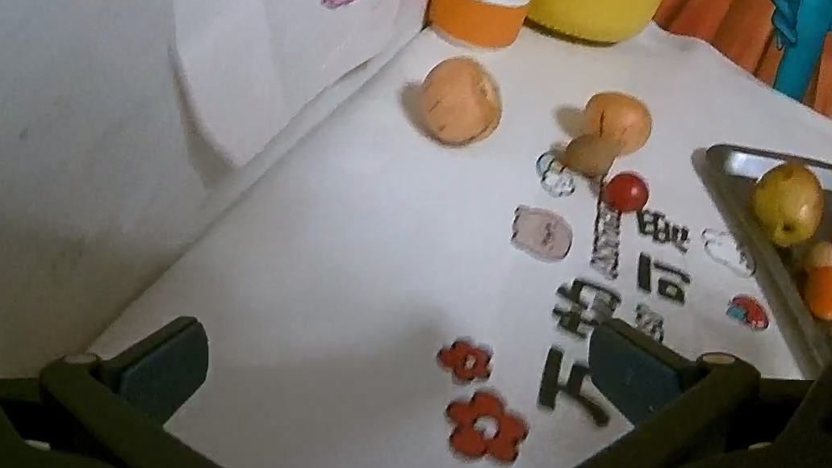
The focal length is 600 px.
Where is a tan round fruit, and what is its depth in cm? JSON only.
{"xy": [461, 102], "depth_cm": 32.6}
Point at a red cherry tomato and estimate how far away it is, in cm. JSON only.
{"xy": [626, 193], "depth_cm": 32.4}
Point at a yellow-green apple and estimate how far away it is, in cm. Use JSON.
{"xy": [786, 203], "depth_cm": 31.6}
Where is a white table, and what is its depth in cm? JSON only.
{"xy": [360, 264], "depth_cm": 25.4}
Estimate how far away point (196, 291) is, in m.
0.22
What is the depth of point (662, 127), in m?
0.45
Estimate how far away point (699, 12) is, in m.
0.85
